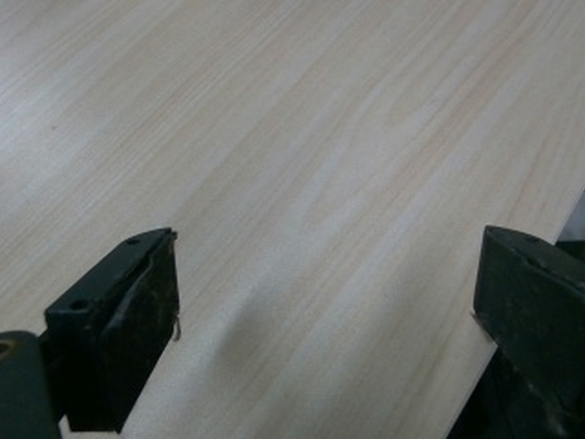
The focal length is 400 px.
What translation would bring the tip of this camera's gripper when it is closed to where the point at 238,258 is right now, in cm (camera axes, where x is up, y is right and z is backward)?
(-0.5, -2.8, -1.6)

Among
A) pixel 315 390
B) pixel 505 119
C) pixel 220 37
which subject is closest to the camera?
pixel 315 390

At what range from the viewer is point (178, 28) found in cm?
18.7

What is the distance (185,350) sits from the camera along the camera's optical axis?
4.65 inches

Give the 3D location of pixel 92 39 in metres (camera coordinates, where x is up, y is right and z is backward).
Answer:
(0.088, -0.098, -0.193)

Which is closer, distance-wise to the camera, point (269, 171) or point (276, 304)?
point (276, 304)

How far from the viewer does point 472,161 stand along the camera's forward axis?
0.132 m

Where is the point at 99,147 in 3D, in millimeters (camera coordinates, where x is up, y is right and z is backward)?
(29, -78, -160)

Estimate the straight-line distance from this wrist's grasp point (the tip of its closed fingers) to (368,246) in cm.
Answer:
1.7

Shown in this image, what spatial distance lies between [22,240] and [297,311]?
10.6cm

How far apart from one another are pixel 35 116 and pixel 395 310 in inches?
6.74

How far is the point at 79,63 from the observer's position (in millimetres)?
187

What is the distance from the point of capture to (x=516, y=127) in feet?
0.444

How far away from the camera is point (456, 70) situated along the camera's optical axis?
150mm

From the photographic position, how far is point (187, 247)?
0.134 m

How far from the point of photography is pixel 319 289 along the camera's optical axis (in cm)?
12.0

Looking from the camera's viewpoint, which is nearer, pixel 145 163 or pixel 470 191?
pixel 470 191

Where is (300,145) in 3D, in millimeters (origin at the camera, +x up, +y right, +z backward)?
(27, 3, -145)

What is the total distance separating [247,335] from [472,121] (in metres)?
0.105

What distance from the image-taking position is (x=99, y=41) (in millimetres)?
192

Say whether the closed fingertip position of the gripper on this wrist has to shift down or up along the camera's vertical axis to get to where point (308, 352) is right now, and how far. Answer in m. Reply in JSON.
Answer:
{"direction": "down", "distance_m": 0.030}

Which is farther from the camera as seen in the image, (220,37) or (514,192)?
(220,37)

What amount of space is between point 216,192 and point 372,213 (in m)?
0.055

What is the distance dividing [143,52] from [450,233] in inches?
6.13

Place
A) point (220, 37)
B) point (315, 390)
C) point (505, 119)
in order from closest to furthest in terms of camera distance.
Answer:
point (315, 390)
point (505, 119)
point (220, 37)

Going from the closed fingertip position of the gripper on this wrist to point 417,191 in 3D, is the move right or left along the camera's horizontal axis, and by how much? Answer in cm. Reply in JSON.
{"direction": "right", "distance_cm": 3.0}

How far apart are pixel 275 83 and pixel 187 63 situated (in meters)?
0.044
